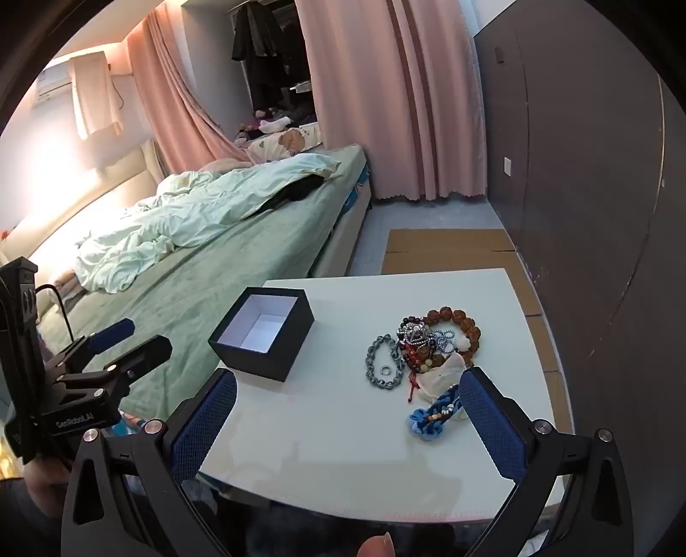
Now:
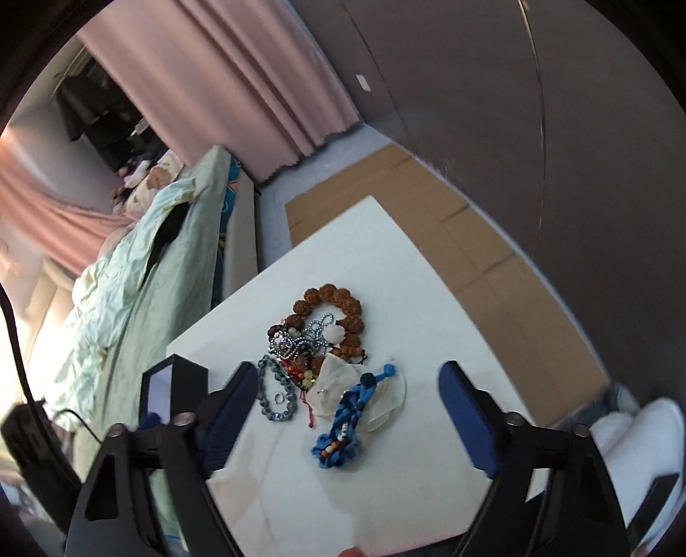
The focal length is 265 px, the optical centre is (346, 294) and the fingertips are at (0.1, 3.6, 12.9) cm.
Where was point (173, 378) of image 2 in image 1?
[292, 310]
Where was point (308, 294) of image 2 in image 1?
[444, 309]
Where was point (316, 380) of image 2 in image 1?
[437, 368]
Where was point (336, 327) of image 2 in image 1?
[466, 339]
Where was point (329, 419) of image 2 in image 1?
[428, 400]
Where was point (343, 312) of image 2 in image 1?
[465, 334]
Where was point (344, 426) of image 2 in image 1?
[448, 407]
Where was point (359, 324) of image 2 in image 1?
[476, 347]
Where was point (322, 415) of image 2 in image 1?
[425, 395]
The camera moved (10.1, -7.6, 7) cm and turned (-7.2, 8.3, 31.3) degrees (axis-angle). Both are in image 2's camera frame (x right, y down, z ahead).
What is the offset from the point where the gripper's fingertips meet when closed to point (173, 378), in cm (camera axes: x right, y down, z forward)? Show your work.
Same point in image 1: (292, 310)
Lens distortion: too large to triangulate
Depth ≈ 25.1 cm
Right of the camera ≈ -20.4 cm
Down from the camera ≈ 9.9 cm
From the fingertips = (right, down, depth) - fingertips = (-20.4, 9.9, 25.1) - (0.1, 3.6, 12.9) = (-20.5, 6.3, 12.2) cm
Between the fingers? no
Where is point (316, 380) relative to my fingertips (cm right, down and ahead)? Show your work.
Same point in image 1: (437, 368)
Lens distortion: too large to triangulate
Depth ≈ 20.7 cm
Right of the camera ≈ -2.5 cm
Down from the camera ≈ 7.0 cm
From the fingertips = (right, down, depth) - fingertips = (-2.5, 7.0, 20.7) - (0.1, 3.6, 12.9) = (-2.6, 3.4, 7.8) cm
Between the fingers? no
